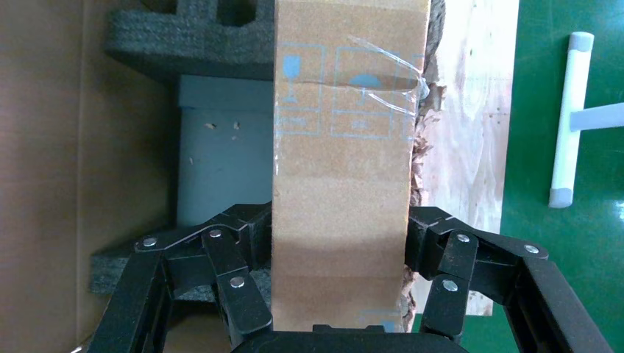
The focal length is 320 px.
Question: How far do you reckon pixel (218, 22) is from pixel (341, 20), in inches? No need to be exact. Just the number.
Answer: 11

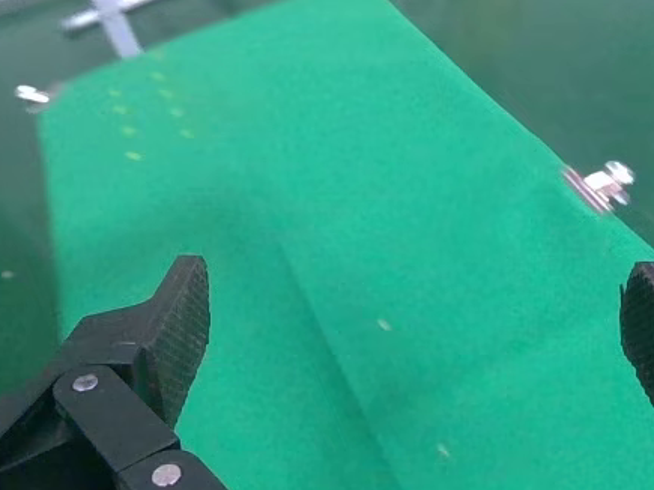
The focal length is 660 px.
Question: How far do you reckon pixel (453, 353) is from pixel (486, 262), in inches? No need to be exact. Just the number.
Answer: 4

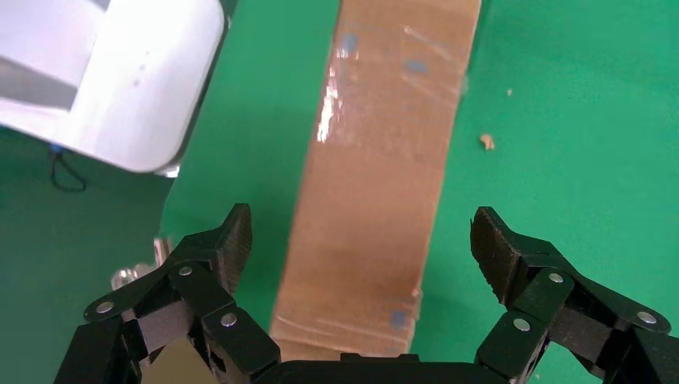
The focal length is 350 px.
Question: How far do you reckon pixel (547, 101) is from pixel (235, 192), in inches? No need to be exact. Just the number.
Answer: 14

